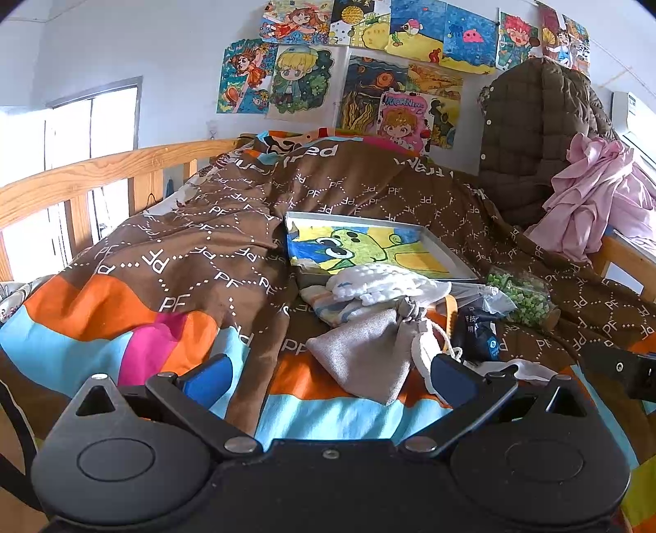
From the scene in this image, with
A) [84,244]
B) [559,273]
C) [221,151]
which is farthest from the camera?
[221,151]

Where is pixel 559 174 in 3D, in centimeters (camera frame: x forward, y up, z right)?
(66.7, 31.6, 66.0)

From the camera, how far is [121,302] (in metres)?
0.25

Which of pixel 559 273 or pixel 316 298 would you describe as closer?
pixel 316 298

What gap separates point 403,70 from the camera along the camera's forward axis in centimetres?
107.9

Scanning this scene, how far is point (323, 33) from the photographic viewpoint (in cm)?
101.5

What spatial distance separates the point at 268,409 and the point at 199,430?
0.677 ft

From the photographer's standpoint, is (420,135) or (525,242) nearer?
(525,242)

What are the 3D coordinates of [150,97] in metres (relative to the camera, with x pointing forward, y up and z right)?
(1.157, 0.954, -0.933)

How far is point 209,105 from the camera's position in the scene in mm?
1186

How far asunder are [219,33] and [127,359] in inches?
60.18

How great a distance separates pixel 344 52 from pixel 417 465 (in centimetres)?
145.0

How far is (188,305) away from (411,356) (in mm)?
238

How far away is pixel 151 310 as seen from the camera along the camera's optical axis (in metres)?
0.29

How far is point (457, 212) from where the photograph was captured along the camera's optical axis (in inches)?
31.79

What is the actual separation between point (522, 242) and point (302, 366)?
0.66m

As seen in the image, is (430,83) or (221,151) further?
(430,83)

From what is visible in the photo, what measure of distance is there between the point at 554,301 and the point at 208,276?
609 mm

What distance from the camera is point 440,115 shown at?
115.6cm

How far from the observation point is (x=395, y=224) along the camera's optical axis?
736 millimetres

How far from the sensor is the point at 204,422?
66 mm

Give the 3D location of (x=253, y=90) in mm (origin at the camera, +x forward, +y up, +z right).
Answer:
(1152, 869, -354)

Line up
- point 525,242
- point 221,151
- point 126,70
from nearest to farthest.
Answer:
point 525,242, point 221,151, point 126,70
